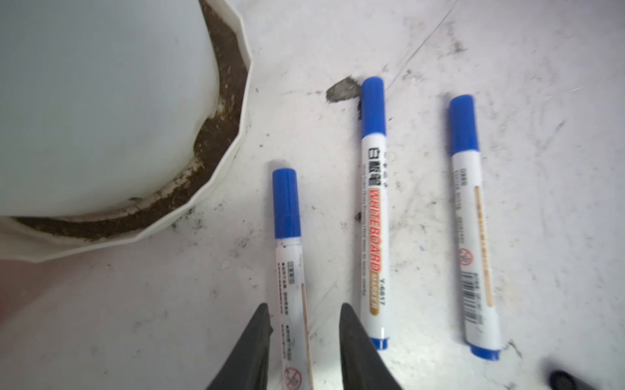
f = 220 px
### Looking at this photo, what's the depth of the pen at 482,333?
11.1 centimeters.

### Would the tool's pointing direction hit within 4 centimeters of the pen at 482,333?
Nope.

### Does the glossy blue cap at 374,118 lie closer than 13 centimeters to the tips of the claw?
Yep.

